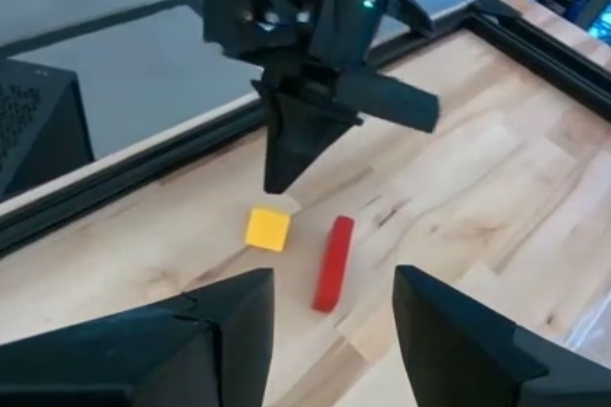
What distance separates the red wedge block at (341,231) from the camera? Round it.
38 centimetres
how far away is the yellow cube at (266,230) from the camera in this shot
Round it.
38 centimetres
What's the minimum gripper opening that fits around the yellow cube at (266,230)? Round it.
3 centimetres
